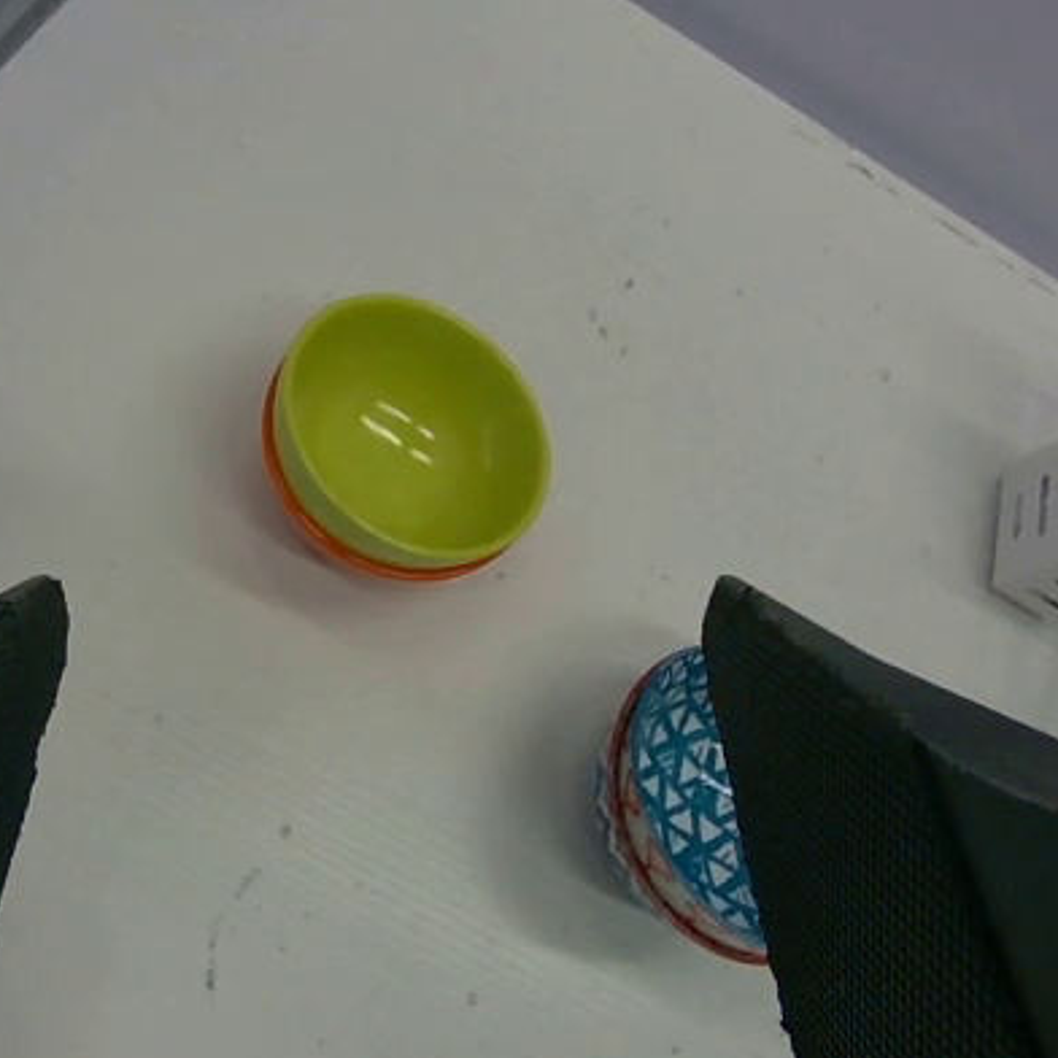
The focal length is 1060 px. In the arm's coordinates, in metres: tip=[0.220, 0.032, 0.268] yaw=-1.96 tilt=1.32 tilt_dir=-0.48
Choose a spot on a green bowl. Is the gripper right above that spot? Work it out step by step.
Green bowl: at (408, 433)
Spot straight below the gripper: (153, 867)
Offset right in the picture ≈ 0.081 m
Offset up in the picture ≈ 0.169 m
Picture right, in the arm's axes = (cos(yaw), sin(yaw)) = (cos(-1.96), sin(-1.96)) = (-0.379, -0.925)
Picture up, in the arm's axes = (-sin(yaw), cos(yaw)) = (0.925, -0.379)
Move = offset right × picture right + offset up × picture up = 0.081 × (-0.379, -0.925) + 0.169 × (0.925, -0.379) = (0.126, -0.139) m
Target = tip + move = (0.220, 0.032) + (0.126, -0.139) = (0.346, -0.107) m
Distance to move = √(0.126² + (-0.139)²) = 0.188 m
Lined up (within 0.02 m)? 0.188 ≥ 0.02, so no
